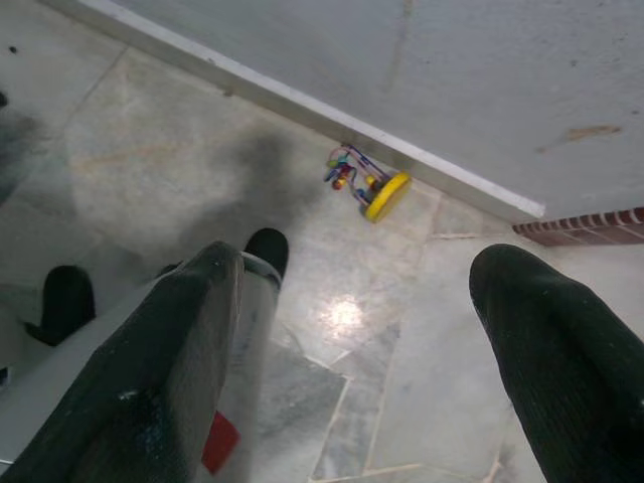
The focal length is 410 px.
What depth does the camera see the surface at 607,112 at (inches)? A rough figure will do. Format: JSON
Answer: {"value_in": 12}
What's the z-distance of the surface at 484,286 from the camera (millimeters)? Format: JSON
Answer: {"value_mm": 97}
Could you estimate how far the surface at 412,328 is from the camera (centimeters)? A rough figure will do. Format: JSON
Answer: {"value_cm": 63}
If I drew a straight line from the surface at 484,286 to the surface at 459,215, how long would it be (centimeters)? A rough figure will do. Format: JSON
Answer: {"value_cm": 57}
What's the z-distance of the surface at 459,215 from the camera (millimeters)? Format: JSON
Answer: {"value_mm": 633}
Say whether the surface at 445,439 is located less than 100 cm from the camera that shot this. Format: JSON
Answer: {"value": true}
